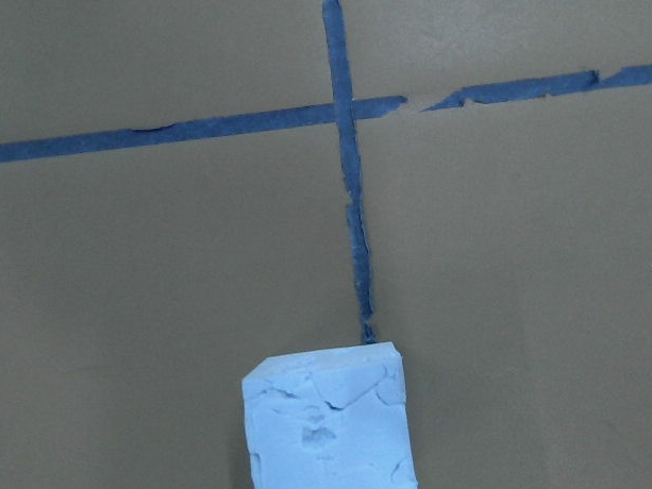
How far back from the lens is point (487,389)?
238 millimetres

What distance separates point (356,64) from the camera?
251 millimetres

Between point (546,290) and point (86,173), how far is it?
238 millimetres

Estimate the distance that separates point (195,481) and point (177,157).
161 millimetres

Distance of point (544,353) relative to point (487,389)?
32 millimetres

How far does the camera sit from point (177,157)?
251 millimetres

